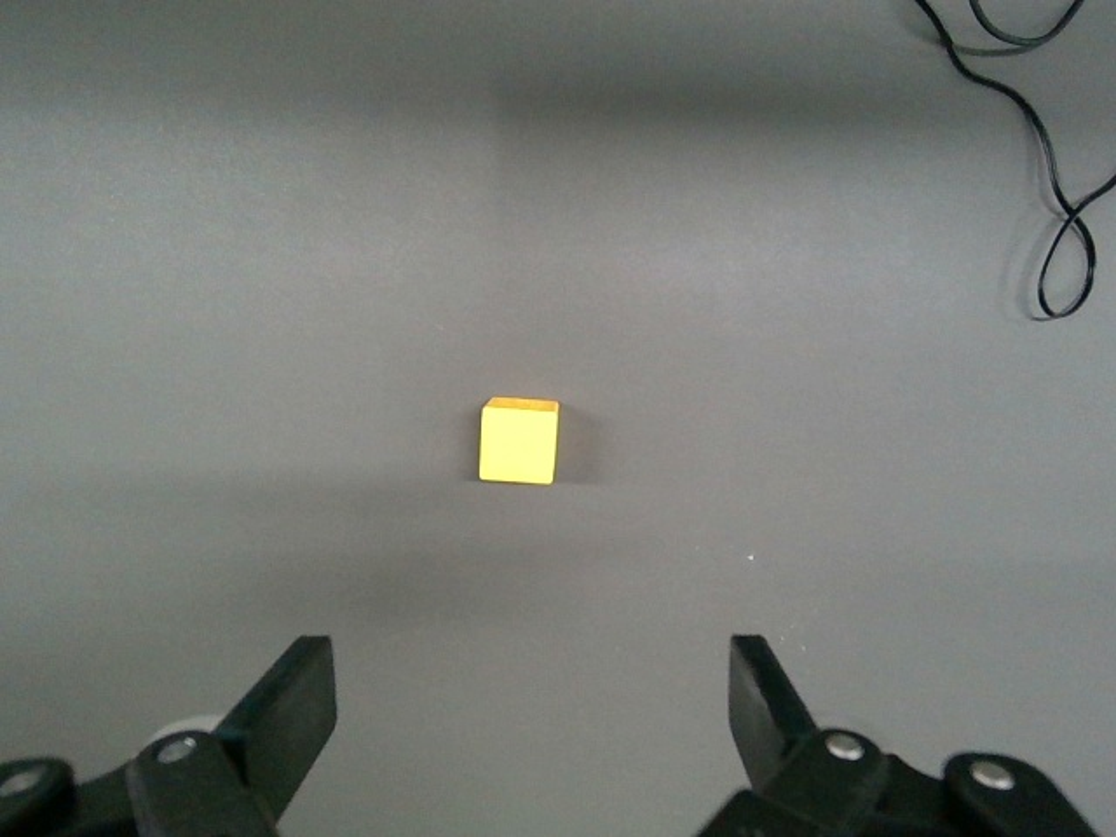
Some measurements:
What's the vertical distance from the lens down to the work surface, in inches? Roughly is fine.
The camera is at 19 in.

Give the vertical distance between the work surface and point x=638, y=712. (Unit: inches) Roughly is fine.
It's 0 in up.

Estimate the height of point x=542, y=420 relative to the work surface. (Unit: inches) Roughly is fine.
It's 2 in up.

